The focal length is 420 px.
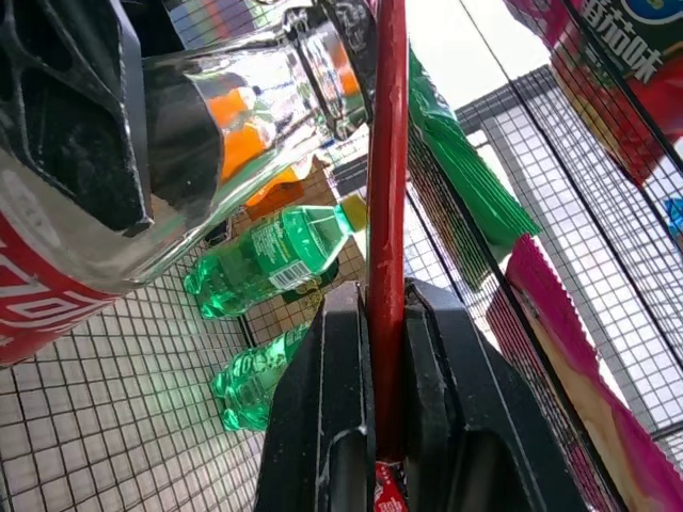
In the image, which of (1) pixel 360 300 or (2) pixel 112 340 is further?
(2) pixel 112 340

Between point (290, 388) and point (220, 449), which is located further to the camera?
point (220, 449)

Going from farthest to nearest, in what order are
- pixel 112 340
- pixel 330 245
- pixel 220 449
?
pixel 330 245, pixel 220 449, pixel 112 340

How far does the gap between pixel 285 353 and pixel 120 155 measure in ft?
0.881

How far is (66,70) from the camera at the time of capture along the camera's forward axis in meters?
0.065

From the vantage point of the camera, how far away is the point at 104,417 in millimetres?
203

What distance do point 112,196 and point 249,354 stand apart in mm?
286

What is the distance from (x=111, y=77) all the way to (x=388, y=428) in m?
0.072

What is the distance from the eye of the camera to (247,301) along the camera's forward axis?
0.359m

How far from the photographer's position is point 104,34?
65mm

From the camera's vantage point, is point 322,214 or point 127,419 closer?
point 127,419

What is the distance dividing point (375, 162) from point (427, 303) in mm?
28

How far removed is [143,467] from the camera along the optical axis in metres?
0.213

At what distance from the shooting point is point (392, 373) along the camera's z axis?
7.2cm

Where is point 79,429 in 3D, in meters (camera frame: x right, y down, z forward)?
(-0.116, 0.079, 0.188)

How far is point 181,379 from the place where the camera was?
0.919ft

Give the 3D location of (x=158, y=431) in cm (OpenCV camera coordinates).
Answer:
(-10.1, 10.0, 23.6)

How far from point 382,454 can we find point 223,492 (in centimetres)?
24.5

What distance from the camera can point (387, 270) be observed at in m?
0.074

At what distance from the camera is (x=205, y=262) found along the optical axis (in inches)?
14.44

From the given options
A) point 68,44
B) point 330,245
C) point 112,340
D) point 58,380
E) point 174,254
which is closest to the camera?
point 68,44

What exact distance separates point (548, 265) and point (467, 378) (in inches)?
5.26

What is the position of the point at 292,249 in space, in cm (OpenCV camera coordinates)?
(-3.5, -0.5, 34.1)
